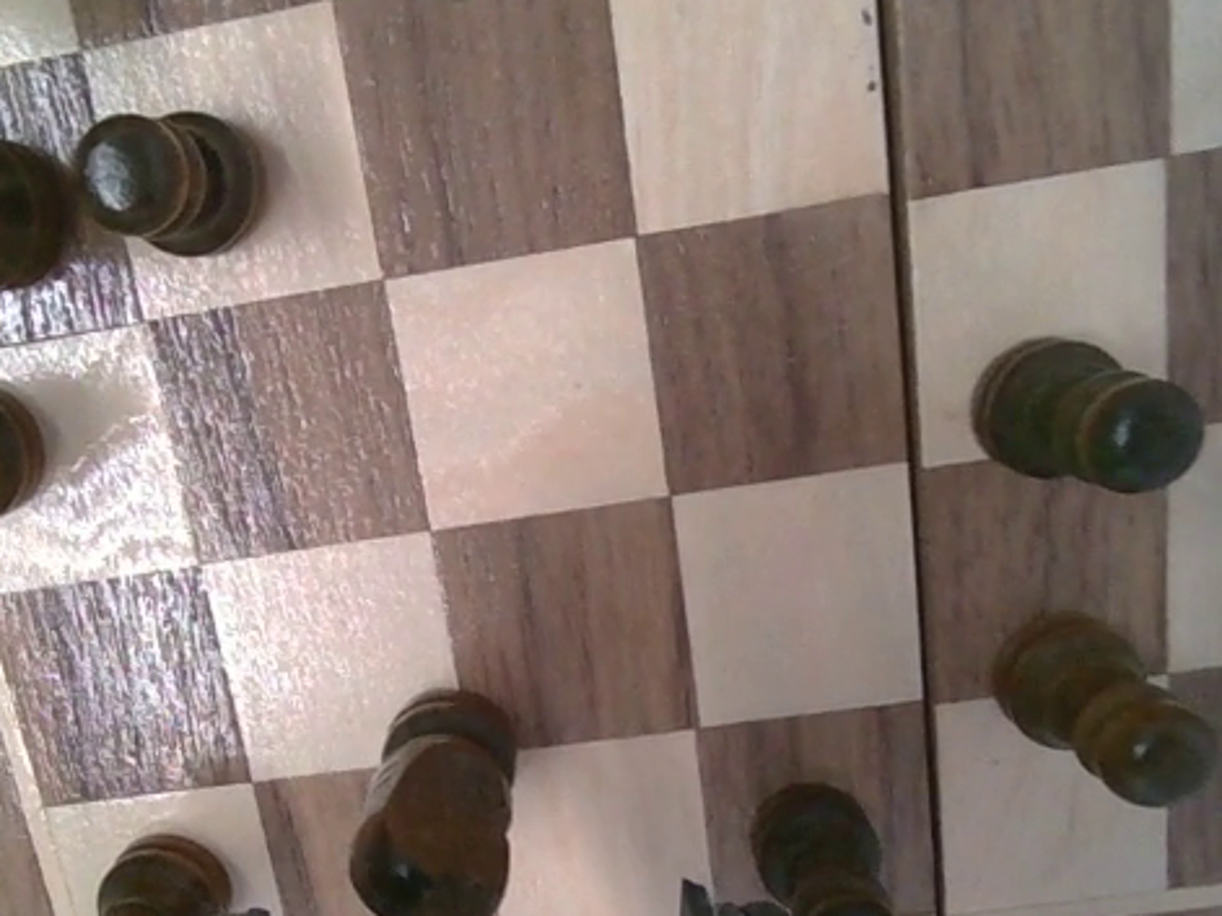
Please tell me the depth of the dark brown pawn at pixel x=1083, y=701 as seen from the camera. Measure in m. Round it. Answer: 0.12 m
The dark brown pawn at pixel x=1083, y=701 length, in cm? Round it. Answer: 3 cm
